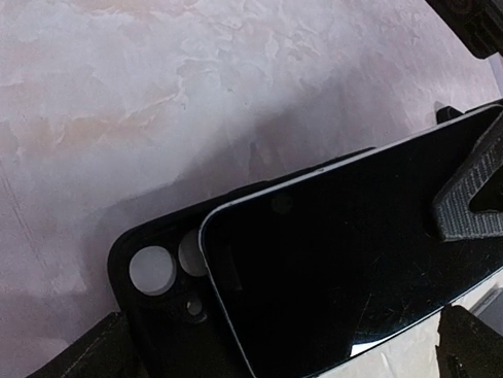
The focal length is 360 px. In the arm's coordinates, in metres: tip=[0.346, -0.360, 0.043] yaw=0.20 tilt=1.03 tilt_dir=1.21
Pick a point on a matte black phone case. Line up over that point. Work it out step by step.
Matte black phone case: pixel (156, 313)
Going straight down, the gripper lands at: (245, 328)
Error right in the picture ≈ -0.026 m
Error up in the picture ≈ 0.004 m
Picture right, in the arm's axes = (cos(yaw), sin(yaw)) = (cos(0.20), sin(0.20)) = (0.980, 0.199)
Picture up, in the arm's axes = (-sin(yaw), cos(yaw)) = (-0.199, 0.980)
Move = error right × picture right + error up × picture up = -0.026 × (0.980, 0.199) + 0.004 × (-0.199, 0.980) = (-0.026, -0.001) m
New position = tip + move = (0.346, -0.360) + (-0.026, -0.001) = (0.320, -0.361) m
Length of the move = √((-0.026)² + (-0.001)²) = 0.026 m
Lined up before moving (within 0.02 m)? 0.026 ≥ 0.02, so no
